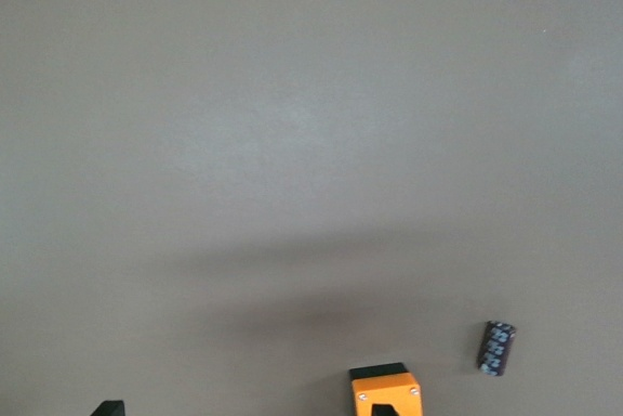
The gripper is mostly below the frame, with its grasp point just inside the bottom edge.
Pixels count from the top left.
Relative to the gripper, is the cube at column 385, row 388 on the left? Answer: no
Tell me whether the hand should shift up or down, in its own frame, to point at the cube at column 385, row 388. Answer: It's down in the gripper's frame.
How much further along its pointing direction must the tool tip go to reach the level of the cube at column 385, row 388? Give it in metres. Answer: The cube at column 385, row 388 is 0.301 metres ahead.
